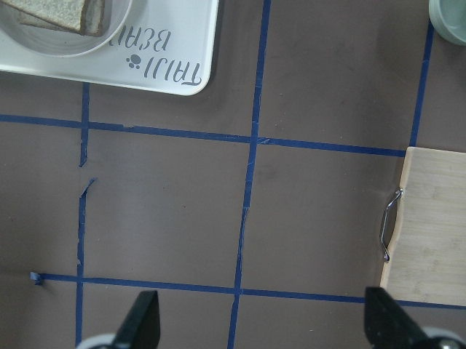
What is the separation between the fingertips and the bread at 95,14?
I'd put it at 44.0 centimeters.
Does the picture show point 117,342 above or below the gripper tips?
In the picture, point 117,342 is below the gripper tips.
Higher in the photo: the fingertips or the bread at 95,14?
In the photo, the bread at 95,14 appears higher than the fingertips.
